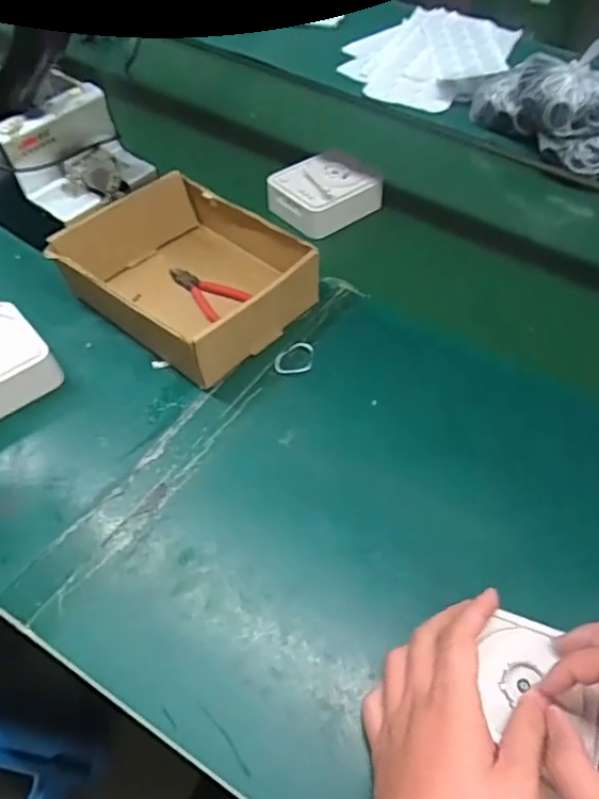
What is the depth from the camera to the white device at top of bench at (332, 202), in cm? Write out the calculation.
Opposite edges: (266, 197), (382, 197)
Real size parallel to the image plane ≈ 14.9 cm
Size in pixels = 382 − 266 = 116 px
Focal length ≈ 600 px
Distance from the camera = focal length × real size ÷ size in pixels = 600 × 14.9 ÷ 116 = 77.1 cm
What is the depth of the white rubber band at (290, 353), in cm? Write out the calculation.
Opposite edges: (274, 360), (313, 360)
Real size parallel to the image plane ≈ 4.0 cm
Size in pixels = 313 − 274 = 39 px
Distance from the camera = focal length × real size ÷ size in pixels = 600 × 4.0 ÷ 39 = 61.5 cm
